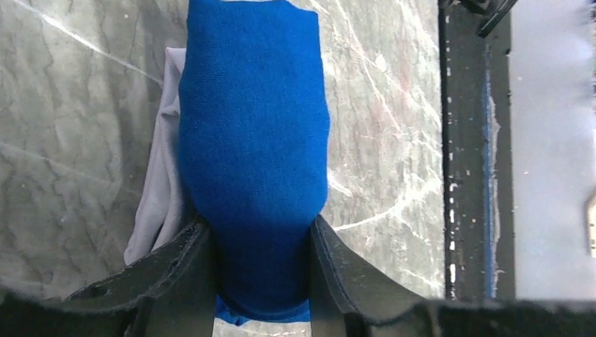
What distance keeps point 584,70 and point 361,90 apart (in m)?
0.551

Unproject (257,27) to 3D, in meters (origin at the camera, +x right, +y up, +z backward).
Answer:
(-0.012, 0.040, -0.116)

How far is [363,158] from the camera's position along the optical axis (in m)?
0.225

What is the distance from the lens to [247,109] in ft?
0.380

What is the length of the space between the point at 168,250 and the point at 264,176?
0.034 metres

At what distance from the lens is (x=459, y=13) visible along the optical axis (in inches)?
12.30

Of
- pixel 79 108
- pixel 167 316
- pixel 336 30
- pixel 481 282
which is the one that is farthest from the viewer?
pixel 481 282

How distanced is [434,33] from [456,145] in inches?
3.25

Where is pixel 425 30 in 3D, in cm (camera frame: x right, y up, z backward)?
(8.6, 9.3, -27.7)

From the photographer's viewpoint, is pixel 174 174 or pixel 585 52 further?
pixel 585 52

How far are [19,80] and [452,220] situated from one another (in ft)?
0.897

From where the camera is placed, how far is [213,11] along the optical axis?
0.112 meters

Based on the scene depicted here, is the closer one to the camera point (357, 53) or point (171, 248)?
point (171, 248)

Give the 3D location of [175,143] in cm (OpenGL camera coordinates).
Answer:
(-4.2, 0.9, -13.6)

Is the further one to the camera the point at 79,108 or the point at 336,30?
the point at 336,30

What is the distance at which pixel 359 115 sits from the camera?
223 mm

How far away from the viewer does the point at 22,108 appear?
112mm

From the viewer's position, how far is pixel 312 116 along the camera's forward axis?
124mm

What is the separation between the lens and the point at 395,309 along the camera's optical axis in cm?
6.7

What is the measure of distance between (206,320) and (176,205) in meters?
0.038

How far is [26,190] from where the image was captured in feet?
0.369

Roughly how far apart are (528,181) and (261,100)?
0.380 meters

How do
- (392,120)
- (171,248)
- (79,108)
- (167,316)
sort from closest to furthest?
1. (167,316)
2. (171,248)
3. (79,108)
4. (392,120)
